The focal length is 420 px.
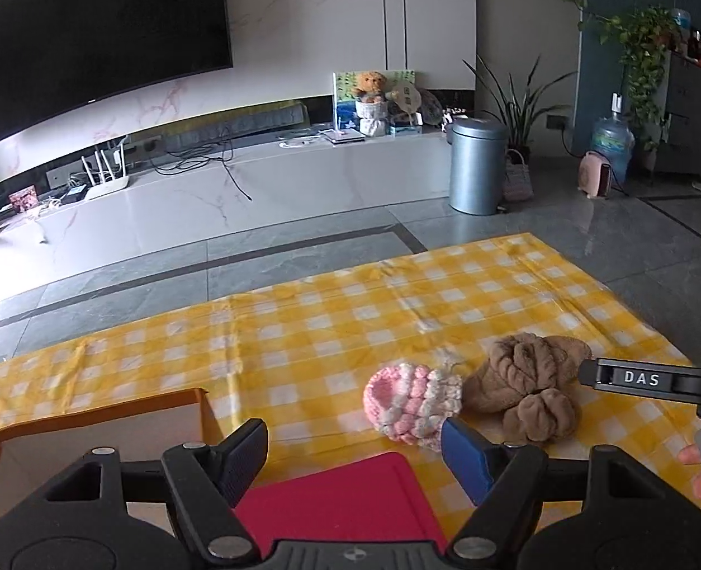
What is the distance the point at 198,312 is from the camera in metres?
0.547

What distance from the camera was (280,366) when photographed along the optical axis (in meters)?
0.450

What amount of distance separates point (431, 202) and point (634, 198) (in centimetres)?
124.8

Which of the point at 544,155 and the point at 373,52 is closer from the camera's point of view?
the point at 373,52

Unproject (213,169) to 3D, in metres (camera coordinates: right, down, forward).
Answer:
(-0.521, -0.452, 1.508)

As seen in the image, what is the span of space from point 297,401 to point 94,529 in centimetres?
36.4

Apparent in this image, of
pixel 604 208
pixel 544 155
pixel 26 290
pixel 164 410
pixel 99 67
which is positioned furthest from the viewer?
pixel 544 155

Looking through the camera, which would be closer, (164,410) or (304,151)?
(164,410)

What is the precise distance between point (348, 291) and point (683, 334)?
116.4 cm

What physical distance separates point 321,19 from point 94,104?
1.015 meters

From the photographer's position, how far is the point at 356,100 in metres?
1.708

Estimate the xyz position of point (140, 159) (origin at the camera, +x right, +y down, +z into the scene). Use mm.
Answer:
(-906, -564, 1602)

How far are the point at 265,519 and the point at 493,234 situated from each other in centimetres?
152.5

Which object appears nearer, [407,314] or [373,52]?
[407,314]

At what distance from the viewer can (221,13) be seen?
4.299ft

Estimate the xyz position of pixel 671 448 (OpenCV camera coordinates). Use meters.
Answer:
(0.334, 0.158, 0.312)

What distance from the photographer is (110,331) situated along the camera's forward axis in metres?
0.523

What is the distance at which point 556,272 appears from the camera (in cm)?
58.8

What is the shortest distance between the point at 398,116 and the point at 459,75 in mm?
434

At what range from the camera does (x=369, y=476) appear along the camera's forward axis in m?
0.217

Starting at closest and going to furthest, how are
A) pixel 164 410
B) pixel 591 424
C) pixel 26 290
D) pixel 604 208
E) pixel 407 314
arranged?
pixel 164 410, pixel 591 424, pixel 407 314, pixel 26 290, pixel 604 208

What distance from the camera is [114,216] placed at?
4.781ft

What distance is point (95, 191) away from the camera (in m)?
1.453
